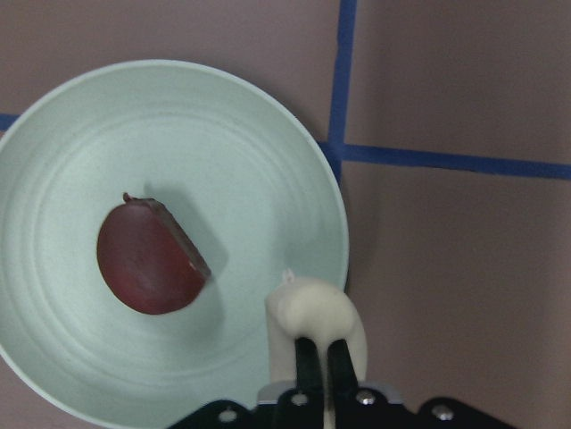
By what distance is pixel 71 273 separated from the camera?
0.778 ft

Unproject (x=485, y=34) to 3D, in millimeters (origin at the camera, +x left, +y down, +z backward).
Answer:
(-118, -108, -248)

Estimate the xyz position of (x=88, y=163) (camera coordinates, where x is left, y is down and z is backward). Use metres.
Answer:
(0.114, -0.029, -0.234)

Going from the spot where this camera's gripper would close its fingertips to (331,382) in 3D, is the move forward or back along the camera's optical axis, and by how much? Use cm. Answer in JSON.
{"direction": "back", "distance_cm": 2.1}

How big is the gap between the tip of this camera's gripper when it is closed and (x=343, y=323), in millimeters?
18

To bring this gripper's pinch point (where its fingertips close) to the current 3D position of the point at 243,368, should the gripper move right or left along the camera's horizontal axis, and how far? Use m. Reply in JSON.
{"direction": "left", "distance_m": 0.038}

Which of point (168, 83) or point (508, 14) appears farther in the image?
point (508, 14)

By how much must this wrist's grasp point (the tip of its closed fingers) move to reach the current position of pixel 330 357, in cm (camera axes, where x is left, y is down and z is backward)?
(-0.3, -0.8, 1.7)

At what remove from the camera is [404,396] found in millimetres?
253

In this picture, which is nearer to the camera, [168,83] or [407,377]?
[168,83]

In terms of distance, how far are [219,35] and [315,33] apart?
5.6 cm

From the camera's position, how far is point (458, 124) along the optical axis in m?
0.25

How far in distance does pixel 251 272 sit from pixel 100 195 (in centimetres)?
9.7

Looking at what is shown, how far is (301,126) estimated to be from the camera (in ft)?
0.71

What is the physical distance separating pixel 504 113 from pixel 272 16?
0.15m

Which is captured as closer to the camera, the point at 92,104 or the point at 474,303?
the point at 92,104

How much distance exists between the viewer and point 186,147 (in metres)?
0.24

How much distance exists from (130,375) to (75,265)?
0.233ft

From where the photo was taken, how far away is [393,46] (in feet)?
0.81

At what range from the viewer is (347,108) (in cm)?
24.6

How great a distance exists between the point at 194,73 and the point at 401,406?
18.1 centimetres

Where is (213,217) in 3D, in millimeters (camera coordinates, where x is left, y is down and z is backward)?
(44, 2, -240)

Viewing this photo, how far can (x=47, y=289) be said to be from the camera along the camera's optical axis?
0.770ft

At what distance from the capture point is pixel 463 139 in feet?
0.82

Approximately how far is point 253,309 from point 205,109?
0.12 meters
